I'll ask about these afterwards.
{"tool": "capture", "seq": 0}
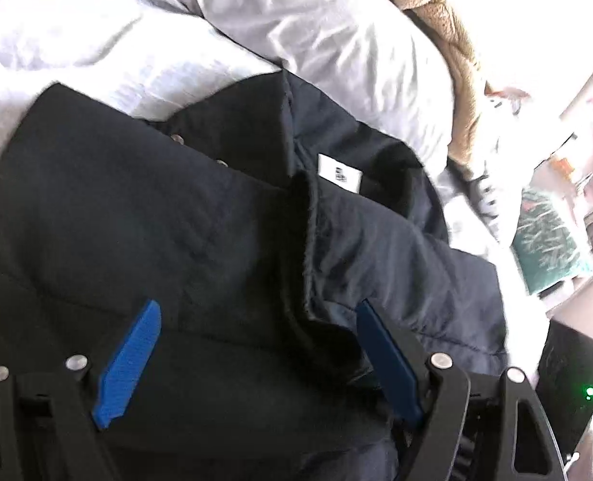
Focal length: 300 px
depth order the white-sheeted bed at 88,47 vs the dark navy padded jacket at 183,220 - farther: white-sheeted bed
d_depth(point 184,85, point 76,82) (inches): 2.9
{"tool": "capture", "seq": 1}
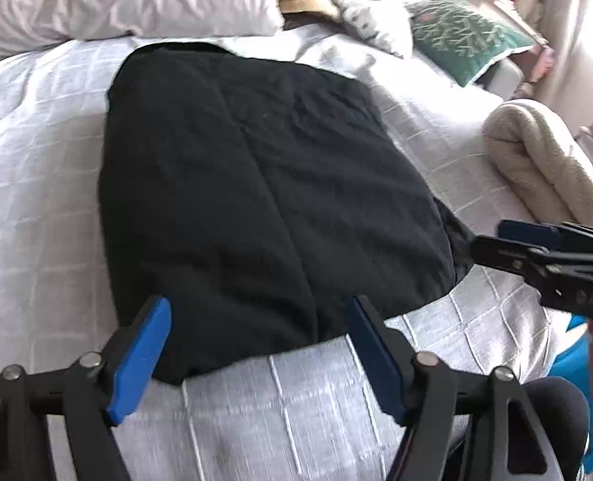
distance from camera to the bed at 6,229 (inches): 7.8
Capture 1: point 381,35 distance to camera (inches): 22.5
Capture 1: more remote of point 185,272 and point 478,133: point 478,133
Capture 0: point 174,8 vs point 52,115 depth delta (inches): 7.4
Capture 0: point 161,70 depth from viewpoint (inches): 10.1
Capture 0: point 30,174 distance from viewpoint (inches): 4.3
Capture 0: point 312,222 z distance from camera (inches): 6.9
